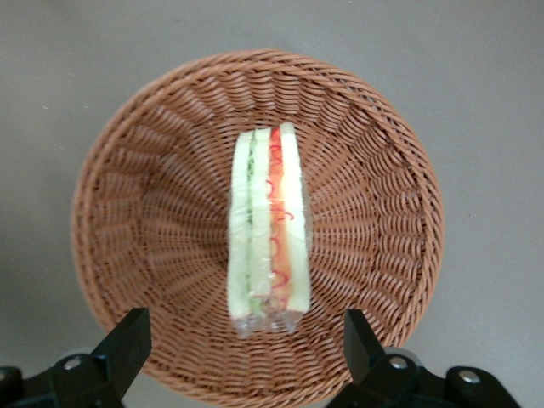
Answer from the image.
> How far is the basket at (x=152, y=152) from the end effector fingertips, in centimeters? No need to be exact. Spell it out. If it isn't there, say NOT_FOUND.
Eighteen centimetres.
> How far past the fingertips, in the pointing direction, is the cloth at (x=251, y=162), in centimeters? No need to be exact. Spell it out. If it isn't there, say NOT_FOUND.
NOT_FOUND
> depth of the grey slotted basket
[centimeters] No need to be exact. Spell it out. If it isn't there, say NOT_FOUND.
NOT_FOUND
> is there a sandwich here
Yes.
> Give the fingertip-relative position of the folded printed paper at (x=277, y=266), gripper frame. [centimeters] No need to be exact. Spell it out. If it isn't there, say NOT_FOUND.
NOT_FOUND
